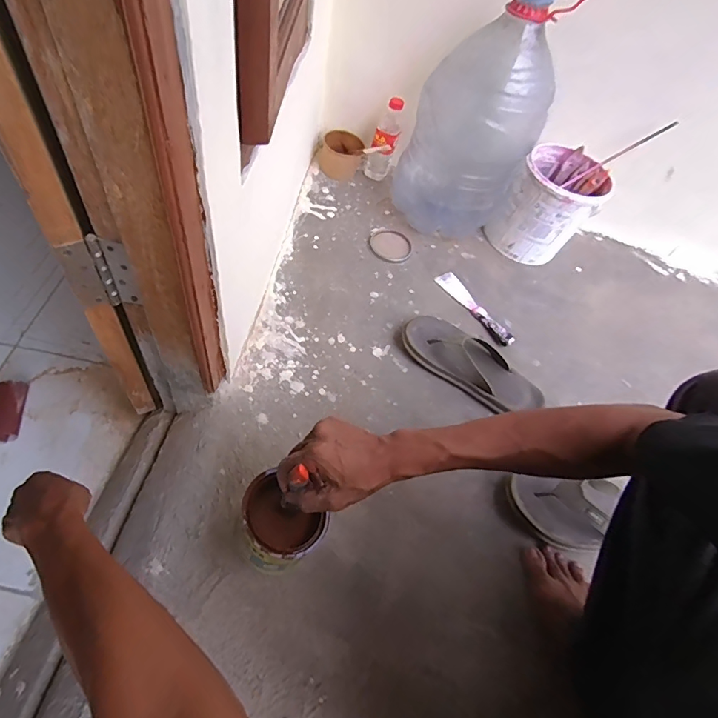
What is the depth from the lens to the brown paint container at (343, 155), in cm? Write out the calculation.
Opposite edges: (340, 130), (340, 181)
Real size across the line of sight ~ 12.8 cm
Apparent size = 181 - 130 = 51 px
Focal length ~ 440 px
Distance = focal length * real size / apparent size = 440 * 12.8 / 51 = 110.4 cm
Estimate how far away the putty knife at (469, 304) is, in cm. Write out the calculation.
Opposite edges: (441, 274), (511, 344)
Real size across the line of sight ~ 20.6 cm
Apparent size = sqrt((511 - 441)**2 + (344 - 274)**2) = 99 px
Distance = focal length * real size / apparent size = 440 * 20.6 / 99 = 91.6 cm
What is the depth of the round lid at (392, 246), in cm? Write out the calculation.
Opposite edges: (368, 245), (412, 245)
Real size across the line of sight ~ 9.8 cm
Apparent size = 412 - 368 = 44 px
Distance = focal length * real size / apparent size = 440 * 9.8 / 44 = 98.0 cm
